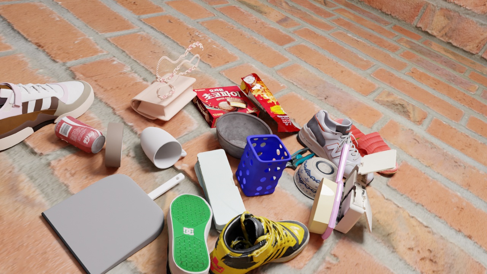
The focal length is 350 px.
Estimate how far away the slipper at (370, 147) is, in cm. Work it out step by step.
Edges: (352, 124), (391, 174)
Real size across the line of sight ≈ 18.8 cm
Apparent size = sqrt((391 - 352)^2 + (174 - 124)^2) = 63 px
Depth = focal length * real size / apparent size = 350 * 18.8 / 63 = 104.4 cm
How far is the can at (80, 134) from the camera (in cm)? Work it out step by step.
Edges: (56, 123), (103, 146)
Real size across the line of sight ≈ 11.3 cm
Apparent size = sqrt((103 - 56)^2 + (146 - 123)^2) = 52 px
Depth = focal length * real size / apparent size = 350 * 11.3 / 52 = 76.1 cm
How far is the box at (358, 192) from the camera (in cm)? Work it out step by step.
Edges: (377, 152), (345, 233)
Real size across the line of sight ≈ 19.1 cm
Apparent size = sqrt((377 - 345)^2 + (233 - 152)^2) = 87 px
Depth = focal length * real size / apparent size = 350 * 19.1 / 87 = 76.8 cm
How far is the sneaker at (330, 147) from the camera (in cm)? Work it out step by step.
Edges: (307, 122), (360, 162)
Real size across the line of sight ≈ 17.7 cm
Apparent size = sqrt((360 - 307)^2 + (162 - 122)^2) = 66 px
Depth = focal length * real size / apparent size = 350 * 17.7 / 66 = 93.9 cm
